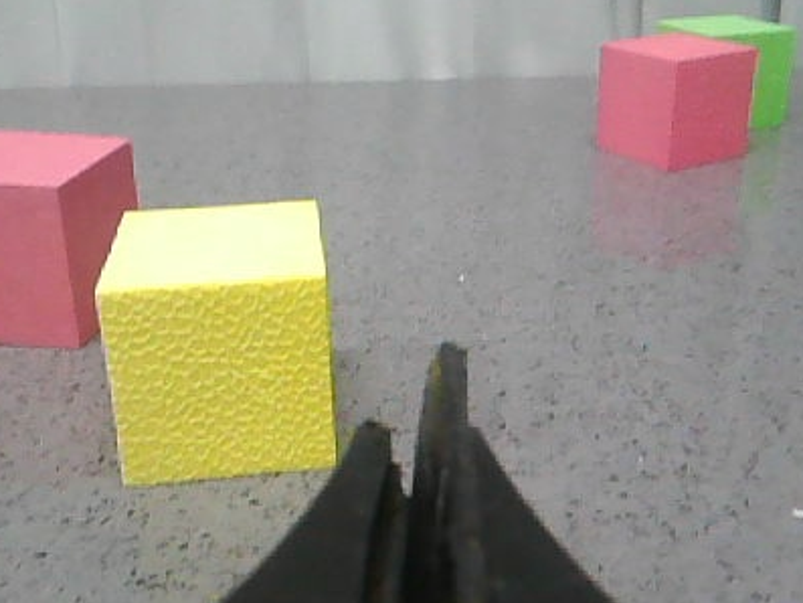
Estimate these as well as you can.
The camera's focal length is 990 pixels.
> Quick check: width of the yellow cube at x=217, y=338?
~5.9cm
> How much distance lies between the grey speckled desk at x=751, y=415 and the yellow cube at x=217, y=338, point to point?
~16.6cm
> At what distance from the camera does the green cube at x=771, y=77 appear?
~61.2cm
> How long would the yellow cube at x=217, y=338 be if I held it up to a ruler?
~8.3cm
> Compute the depth of the yellow cube at x=217, y=338 in camera coordinates.
~26.4cm
